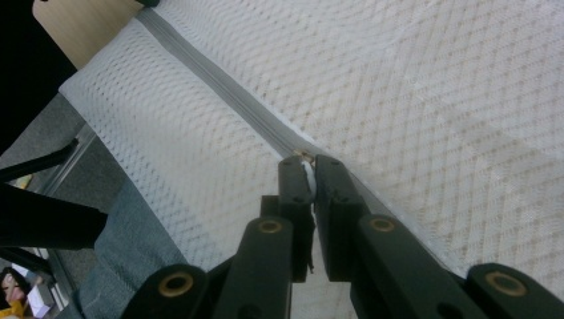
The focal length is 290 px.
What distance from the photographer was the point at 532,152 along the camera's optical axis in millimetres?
129

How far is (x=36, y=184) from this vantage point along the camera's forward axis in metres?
1.19

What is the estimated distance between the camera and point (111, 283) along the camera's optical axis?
0.782 ft

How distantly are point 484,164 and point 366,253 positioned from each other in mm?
107

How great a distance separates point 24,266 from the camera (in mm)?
1041

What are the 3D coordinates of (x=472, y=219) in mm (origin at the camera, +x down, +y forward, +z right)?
(28, 132, 88)

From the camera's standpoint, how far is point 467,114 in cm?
14.2

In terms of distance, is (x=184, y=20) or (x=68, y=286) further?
(x=68, y=286)

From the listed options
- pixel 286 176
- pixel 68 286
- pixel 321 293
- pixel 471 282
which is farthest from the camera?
pixel 68 286

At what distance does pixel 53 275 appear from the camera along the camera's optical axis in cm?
107.5

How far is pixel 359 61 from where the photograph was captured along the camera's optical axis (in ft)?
0.54

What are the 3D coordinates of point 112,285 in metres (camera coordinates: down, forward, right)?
(0.104, 0.238, -0.140)

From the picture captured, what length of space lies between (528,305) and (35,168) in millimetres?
1440

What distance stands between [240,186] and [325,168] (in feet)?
0.28

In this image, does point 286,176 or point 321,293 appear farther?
point 321,293

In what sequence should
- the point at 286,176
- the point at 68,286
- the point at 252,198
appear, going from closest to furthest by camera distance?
the point at 286,176, the point at 252,198, the point at 68,286

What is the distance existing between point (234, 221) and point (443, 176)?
4.47 inches

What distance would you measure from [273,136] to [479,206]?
0.11 metres

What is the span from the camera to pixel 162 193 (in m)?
0.19

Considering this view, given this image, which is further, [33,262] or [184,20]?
[33,262]

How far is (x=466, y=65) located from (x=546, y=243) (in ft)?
0.29

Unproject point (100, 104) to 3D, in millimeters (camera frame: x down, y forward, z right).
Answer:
(-43, 222, -140)

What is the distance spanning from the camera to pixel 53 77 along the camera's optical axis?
1.08 m
